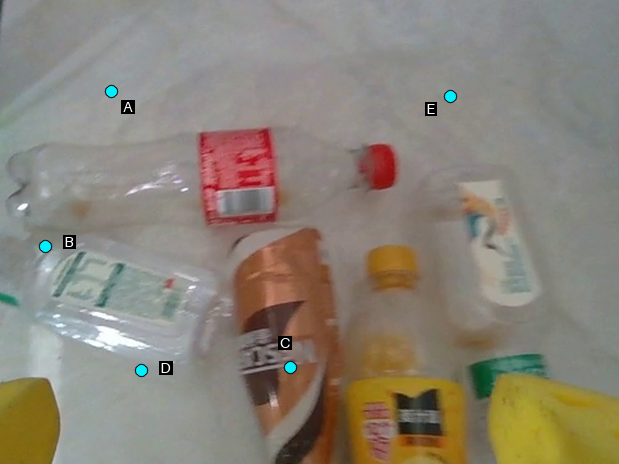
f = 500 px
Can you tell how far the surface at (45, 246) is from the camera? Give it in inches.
approximately 12.5 inches
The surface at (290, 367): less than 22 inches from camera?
yes
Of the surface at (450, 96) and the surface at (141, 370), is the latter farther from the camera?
no
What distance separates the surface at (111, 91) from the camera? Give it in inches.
approximately 15.2 inches
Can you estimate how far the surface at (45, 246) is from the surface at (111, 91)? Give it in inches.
approximately 5.5 inches
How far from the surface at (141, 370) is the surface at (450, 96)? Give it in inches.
approximately 12.2 inches
